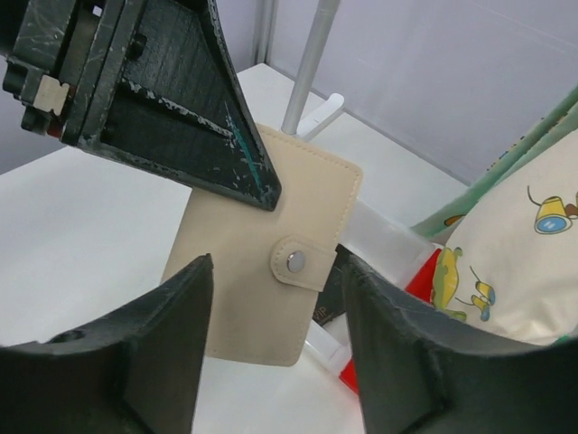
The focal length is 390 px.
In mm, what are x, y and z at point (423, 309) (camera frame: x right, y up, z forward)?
(32, -22, 93)

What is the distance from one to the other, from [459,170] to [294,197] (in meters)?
0.590

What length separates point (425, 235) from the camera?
447 millimetres

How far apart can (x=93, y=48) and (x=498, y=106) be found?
24.66 inches

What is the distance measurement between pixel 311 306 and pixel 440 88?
568 millimetres

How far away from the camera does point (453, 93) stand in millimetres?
630

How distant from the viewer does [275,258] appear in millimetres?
173

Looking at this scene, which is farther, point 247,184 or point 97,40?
point 247,184

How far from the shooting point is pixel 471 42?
0.576 metres

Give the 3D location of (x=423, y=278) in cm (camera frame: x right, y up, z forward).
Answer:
(14.2, -6.6, 41.7)

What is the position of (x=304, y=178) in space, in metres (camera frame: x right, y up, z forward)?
(0.007, 0.017, 0.177)

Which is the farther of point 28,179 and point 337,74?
point 337,74

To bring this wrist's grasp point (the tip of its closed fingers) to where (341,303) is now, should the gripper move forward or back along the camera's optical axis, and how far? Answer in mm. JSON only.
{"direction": "back", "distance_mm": 30}

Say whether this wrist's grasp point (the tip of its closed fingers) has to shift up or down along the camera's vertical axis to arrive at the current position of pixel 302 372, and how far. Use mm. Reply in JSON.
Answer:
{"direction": "down", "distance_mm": 147}

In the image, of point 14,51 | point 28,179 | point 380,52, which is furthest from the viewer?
point 380,52

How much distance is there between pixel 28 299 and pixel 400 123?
62.7 centimetres

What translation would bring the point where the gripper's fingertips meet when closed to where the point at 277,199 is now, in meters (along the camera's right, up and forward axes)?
(0.000, 0.025, 0.020)

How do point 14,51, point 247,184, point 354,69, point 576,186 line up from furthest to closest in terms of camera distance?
1. point 354,69
2. point 576,186
3. point 247,184
4. point 14,51

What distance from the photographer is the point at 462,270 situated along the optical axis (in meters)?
0.302

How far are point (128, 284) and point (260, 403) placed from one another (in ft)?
0.644

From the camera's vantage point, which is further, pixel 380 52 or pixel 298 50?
pixel 298 50

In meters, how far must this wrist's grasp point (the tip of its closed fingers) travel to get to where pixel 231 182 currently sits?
0.037

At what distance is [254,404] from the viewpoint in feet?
1.248

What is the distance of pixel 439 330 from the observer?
0.078 meters

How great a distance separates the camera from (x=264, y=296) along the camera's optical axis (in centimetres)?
17.7

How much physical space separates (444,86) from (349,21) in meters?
0.200

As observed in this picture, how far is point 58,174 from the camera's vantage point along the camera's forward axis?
52.4cm
